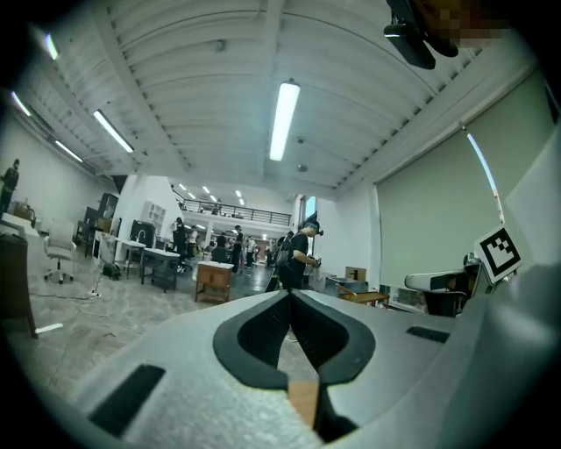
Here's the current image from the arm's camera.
The hall at pixel [303, 253] sits 1.55 m from the camera.
The distance from the camera to the surface at [352, 110] is 1.23 m.
The distance from the camera to the surface at [407, 201] comes out to 1.51 m.
The distance from the camera to the surface at [330, 255] is 3.08 m.
Along the camera's viewing axis, the surface at [318, 167] is 2.51 m out.
Measured in 3D, the distance from the hall at pixel [303, 253] to the surface at [265, 219] is 3.60 m.
The surface at [268, 181] and the surface at [330, 255] sit about 2.29 m from each other.
The distance between the lens and the surface at [371, 118] is 1.27 m.
